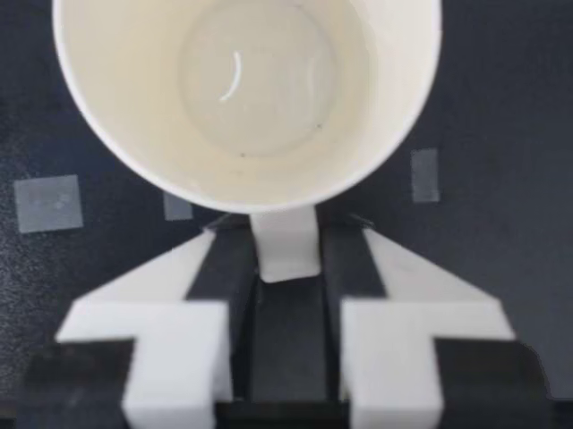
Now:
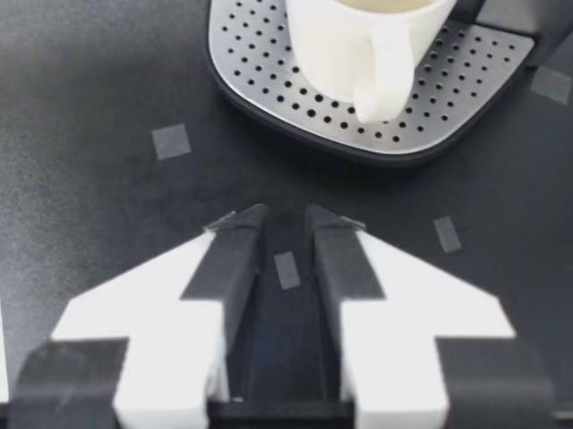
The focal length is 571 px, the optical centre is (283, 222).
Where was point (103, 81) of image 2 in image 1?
out of view
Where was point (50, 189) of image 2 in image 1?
out of view
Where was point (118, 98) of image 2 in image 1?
out of view
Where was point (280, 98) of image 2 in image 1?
out of view
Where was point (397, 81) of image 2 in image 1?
out of view
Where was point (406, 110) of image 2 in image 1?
out of view
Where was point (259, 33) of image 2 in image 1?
out of view
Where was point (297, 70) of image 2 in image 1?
out of view
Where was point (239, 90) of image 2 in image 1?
out of view
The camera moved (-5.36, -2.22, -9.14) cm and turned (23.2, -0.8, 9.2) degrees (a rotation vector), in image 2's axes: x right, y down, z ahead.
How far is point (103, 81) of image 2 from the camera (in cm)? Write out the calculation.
Same point in image 1: out of view, so can't triangulate
Depth ~ 33.8 cm
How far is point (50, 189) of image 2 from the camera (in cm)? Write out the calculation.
Same point in image 1: out of view, so can't triangulate
Depth ~ 31.8 cm
